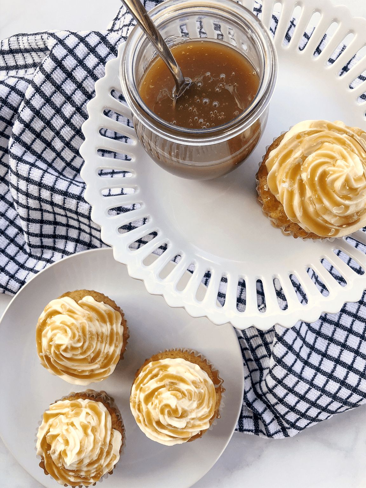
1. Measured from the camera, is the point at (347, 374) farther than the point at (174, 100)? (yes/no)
yes
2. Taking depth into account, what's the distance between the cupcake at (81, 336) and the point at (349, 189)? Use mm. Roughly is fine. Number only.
210
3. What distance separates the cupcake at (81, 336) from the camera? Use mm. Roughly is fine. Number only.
501
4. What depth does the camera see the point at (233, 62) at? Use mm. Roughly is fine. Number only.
444
